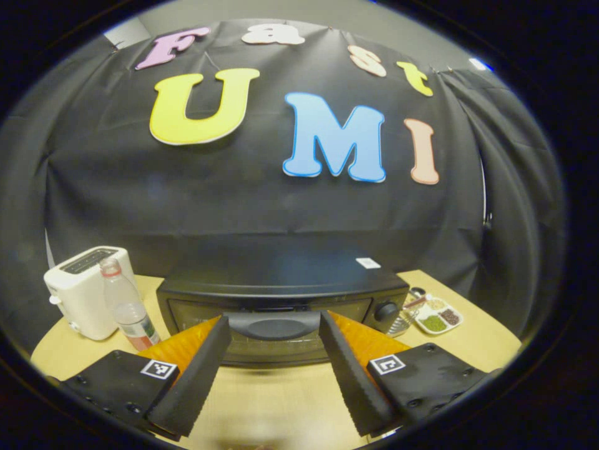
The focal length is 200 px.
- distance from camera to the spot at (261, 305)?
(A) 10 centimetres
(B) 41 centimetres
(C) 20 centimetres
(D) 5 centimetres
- (C)
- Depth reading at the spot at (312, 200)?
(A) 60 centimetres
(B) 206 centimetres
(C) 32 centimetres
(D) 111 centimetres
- (A)
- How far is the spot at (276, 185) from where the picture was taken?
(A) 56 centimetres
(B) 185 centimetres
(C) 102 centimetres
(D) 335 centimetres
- (A)
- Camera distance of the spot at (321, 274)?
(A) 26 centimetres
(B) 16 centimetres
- (A)
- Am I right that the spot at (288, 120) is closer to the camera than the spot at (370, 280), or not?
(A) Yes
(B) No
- (B)
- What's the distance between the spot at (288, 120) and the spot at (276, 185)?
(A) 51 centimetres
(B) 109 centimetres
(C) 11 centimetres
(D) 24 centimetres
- (D)
